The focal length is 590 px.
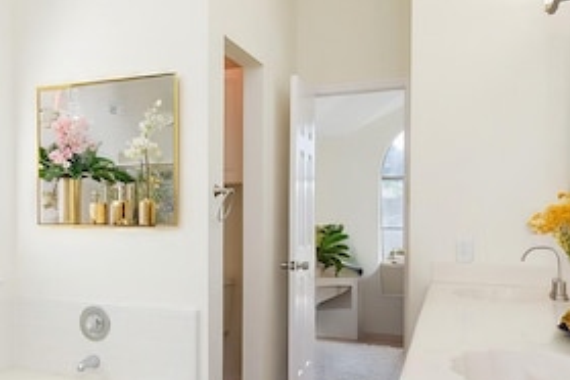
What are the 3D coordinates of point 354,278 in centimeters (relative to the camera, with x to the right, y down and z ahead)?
(63, 90, 614)

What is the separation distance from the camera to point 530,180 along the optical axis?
324 centimetres

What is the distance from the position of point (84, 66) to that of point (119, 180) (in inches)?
24.0

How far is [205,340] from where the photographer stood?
8.58 feet

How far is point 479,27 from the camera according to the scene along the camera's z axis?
3.33 m

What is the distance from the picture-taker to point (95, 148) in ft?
9.14

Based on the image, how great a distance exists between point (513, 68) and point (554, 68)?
17 cm

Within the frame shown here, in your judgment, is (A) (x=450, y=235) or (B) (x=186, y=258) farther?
(A) (x=450, y=235)

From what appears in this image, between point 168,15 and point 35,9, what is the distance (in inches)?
30.5

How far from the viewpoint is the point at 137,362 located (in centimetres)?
265

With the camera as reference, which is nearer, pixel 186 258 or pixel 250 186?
pixel 186 258

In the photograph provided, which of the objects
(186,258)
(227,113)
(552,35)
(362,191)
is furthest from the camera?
(362,191)

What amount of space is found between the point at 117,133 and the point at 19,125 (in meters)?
0.62

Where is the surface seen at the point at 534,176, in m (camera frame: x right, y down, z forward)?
(1.17, -0.05, 3.23)

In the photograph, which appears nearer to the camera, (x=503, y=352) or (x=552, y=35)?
(x=503, y=352)

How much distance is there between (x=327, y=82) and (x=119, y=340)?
234 centimetres

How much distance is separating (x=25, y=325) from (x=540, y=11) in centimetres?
300

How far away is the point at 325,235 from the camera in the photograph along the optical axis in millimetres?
6514

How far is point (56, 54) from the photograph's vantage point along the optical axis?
287 cm

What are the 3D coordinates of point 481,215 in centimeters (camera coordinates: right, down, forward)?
(95, 14, 327)

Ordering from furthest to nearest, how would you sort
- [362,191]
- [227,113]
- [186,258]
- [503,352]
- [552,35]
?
[362,191] → [227,113] → [552,35] → [186,258] → [503,352]

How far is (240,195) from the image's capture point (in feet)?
14.0

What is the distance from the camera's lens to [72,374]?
272 cm
